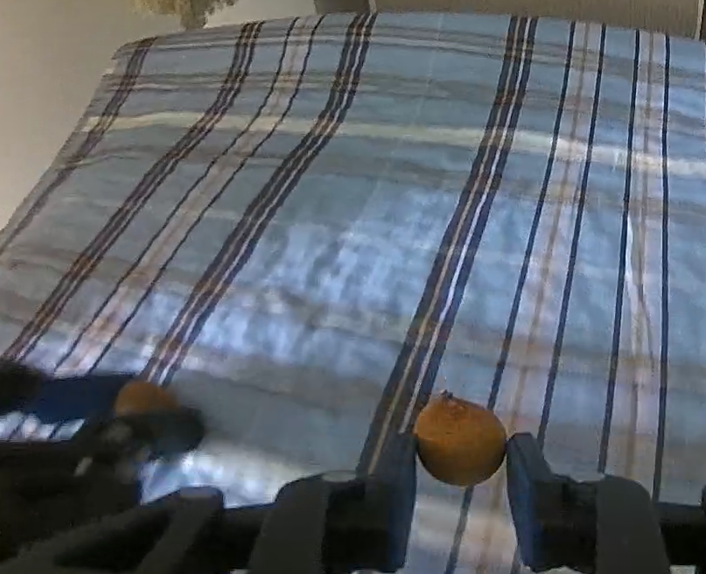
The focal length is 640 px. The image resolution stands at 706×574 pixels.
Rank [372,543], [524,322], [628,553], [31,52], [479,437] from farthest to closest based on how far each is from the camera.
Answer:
[31,52]
[524,322]
[479,437]
[372,543]
[628,553]

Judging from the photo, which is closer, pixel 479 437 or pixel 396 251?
pixel 479 437

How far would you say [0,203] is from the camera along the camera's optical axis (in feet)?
1.562

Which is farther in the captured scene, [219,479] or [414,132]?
[414,132]

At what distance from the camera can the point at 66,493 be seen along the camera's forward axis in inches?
5.72

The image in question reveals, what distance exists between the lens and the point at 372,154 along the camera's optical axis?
354 millimetres

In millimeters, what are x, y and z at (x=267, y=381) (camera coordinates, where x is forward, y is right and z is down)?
(252, -34, 37)

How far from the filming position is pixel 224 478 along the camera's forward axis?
0.223 metres

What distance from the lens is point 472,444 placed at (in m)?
0.129

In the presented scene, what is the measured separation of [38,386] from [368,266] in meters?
0.150

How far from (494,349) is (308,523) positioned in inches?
6.82

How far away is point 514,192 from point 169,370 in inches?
7.20

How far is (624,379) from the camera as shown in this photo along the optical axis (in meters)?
0.222

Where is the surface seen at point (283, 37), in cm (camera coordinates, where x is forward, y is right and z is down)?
(43.1, -5.3, -17.3)

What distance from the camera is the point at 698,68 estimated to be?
1.116 feet

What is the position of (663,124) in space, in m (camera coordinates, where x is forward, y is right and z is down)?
(0.333, 0.175, -0.094)

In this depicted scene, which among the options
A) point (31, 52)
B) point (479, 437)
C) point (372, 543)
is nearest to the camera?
point (372, 543)

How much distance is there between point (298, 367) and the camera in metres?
0.255

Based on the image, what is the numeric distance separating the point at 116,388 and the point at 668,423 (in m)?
0.204

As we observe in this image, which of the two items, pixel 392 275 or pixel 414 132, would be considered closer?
pixel 392 275

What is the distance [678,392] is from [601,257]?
7.7 cm

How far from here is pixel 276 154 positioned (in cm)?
37.4

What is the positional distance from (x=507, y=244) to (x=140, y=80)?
0.332m
